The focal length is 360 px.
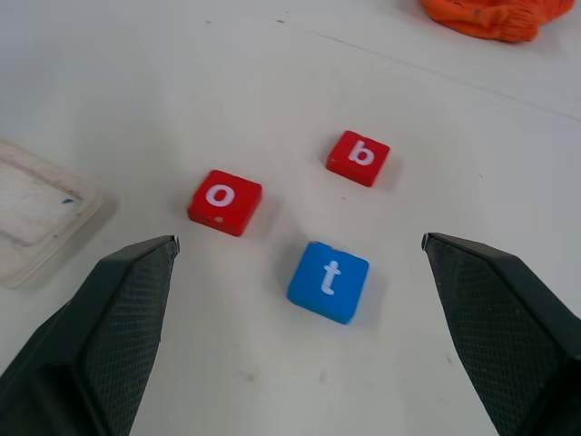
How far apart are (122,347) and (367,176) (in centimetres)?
18.2

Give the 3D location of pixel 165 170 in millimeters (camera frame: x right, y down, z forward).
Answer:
(-72, -29, 215)

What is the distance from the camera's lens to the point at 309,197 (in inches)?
8.51

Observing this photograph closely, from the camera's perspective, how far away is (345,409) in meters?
0.155

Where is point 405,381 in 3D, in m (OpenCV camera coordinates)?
(0.054, 0.074, 0.161)

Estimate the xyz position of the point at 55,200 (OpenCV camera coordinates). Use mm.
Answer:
(-126, -10, 195)

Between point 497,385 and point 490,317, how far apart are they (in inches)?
0.53

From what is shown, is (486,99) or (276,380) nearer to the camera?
(276,380)

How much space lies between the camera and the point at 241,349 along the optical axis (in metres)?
0.164

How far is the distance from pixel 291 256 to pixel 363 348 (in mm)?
59

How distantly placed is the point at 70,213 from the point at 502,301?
200 mm

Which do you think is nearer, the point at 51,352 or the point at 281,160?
the point at 51,352

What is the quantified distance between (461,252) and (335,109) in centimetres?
19.8

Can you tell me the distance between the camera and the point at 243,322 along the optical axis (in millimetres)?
172

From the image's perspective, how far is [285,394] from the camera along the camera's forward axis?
0.510 feet

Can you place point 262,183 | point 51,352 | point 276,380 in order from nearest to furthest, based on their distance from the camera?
1. point 51,352
2. point 276,380
3. point 262,183

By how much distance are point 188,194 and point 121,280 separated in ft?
0.466

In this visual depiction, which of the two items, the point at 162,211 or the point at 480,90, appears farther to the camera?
the point at 480,90

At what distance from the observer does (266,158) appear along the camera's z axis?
0.230 meters

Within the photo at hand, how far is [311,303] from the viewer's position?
174 mm

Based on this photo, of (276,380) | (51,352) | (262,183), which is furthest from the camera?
(262,183)

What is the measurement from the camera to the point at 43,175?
20.4 centimetres

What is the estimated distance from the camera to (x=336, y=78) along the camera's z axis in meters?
0.284
